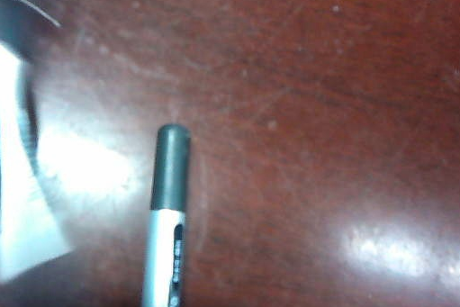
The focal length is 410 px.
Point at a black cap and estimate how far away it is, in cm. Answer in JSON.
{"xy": [172, 149], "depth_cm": 11.4}
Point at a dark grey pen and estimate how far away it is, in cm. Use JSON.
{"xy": [164, 253], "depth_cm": 10.6}
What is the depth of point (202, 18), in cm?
13.2
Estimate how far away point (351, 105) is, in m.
0.136
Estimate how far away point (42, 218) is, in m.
0.112
